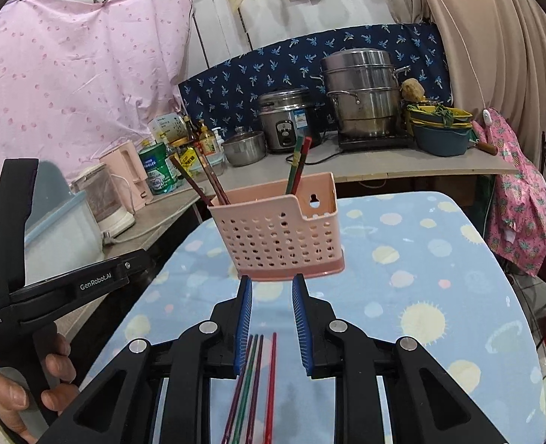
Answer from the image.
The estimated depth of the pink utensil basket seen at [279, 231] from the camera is 32.7cm.
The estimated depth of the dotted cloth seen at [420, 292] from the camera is 26.5cm.
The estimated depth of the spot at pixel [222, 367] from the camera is 6.3cm.
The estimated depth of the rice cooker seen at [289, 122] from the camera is 84.7cm.
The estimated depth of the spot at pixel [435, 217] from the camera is 39.1cm.
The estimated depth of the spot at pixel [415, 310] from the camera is 24.5cm.
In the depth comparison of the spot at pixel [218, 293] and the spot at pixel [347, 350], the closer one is the spot at pixel [347, 350].
